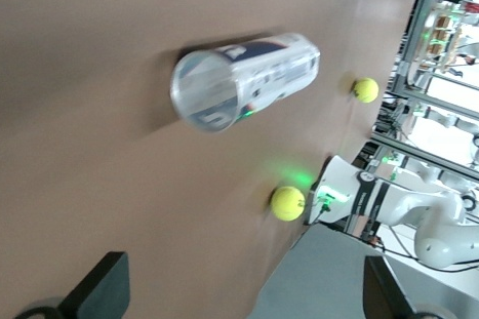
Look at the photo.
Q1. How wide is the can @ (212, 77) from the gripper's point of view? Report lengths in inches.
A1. About 2.7 in

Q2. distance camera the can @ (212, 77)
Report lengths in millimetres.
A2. About 363 mm

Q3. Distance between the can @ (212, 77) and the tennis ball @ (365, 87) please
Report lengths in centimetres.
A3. About 78.0 cm

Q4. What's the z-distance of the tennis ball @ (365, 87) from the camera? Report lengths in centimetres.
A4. About 107.7 cm

